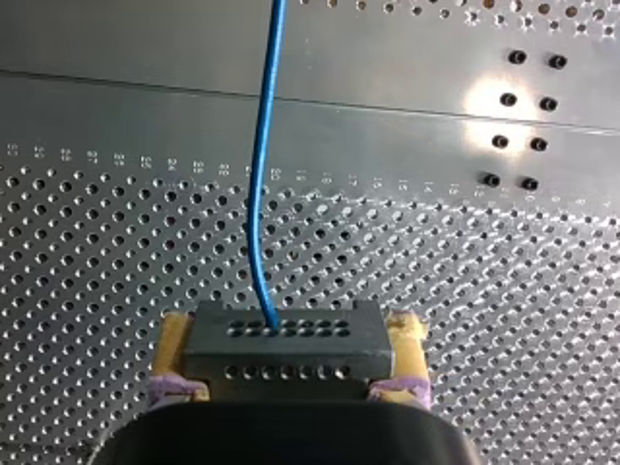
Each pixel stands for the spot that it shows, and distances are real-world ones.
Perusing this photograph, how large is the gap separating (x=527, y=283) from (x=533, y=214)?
5.9 centimetres

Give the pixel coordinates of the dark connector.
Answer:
[285, 330]

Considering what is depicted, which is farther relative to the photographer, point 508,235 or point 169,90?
point 508,235

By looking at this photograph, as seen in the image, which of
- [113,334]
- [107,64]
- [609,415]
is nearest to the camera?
[107,64]

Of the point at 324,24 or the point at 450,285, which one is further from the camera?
the point at 450,285

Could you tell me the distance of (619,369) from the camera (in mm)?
515

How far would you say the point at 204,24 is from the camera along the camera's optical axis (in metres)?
0.416

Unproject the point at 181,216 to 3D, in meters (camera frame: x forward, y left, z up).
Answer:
(0.454, 0.101, 0.013)

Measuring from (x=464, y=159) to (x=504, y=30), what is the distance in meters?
0.095

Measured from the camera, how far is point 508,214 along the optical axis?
1.539ft

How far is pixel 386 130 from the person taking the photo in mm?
445

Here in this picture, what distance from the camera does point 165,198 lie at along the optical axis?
0.449m

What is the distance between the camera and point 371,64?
1.414ft

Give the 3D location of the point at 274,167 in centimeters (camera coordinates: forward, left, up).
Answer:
(44.8, 2.8, 5.0)

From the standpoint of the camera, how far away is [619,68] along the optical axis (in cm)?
44.2

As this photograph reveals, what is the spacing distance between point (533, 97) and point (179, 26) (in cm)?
26.4

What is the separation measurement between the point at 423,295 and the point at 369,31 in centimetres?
21.1

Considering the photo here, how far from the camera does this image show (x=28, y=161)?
0.436 m
